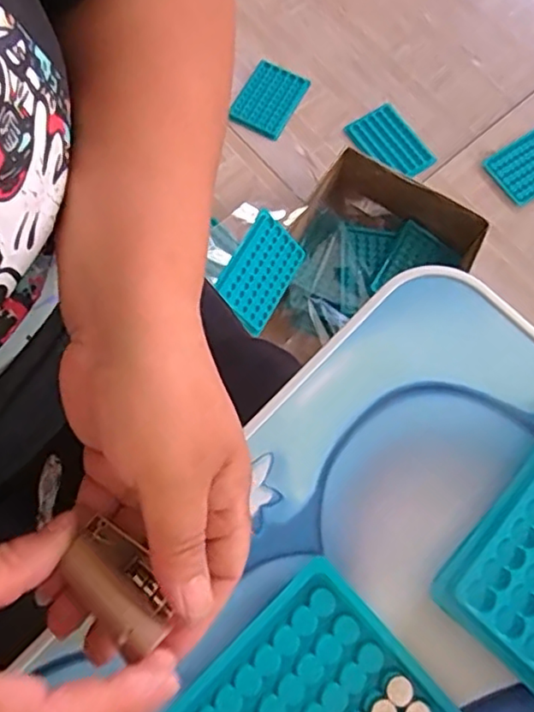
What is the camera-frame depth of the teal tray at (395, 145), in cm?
96.3
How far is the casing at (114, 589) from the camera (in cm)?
23.6
